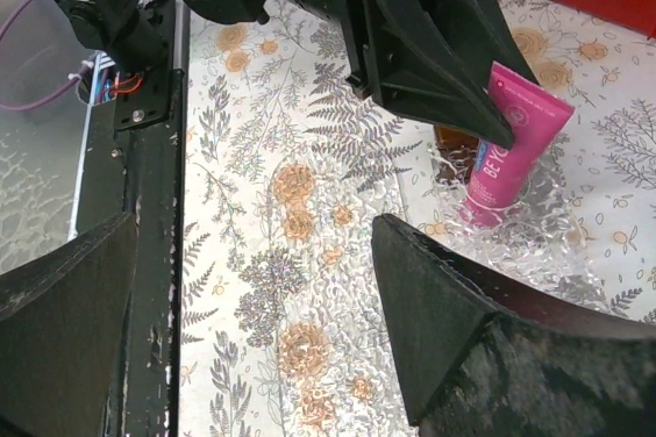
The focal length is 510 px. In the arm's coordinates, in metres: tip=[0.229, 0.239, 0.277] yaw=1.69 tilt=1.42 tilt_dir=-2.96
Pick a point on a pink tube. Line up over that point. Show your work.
Pink tube: pixel (536, 114)
Going straight down, the gripper lands at: (390, 362)
Error right in the image ~ 0.108 m
Error up in the image ~ 0.089 m
Image right, in the arm's axes = (cos(yaw), sin(yaw)) = (cos(1.69), sin(1.69)) = (-0.119, 0.993)
Image up, in the arm's axes = (-sin(yaw), cos(yaw)) = (-0.993, -0.119)
Move = error right * image right + error up * image up = 0.108 * (-0.119, 0.993) + 0.089 * (-0.993, -0.119) = (-0.101, 0.097) m
Target = tip + move = (0.229, 0.239) + (-0.101, 0.097) = (0.128, 0.336) m
Distance to move = sqrt((-0.101)**2 + 0.097**2) = 0.140 m
Lined up to begin with (within 0.02 m)? 0.140 >= 0.02, so no
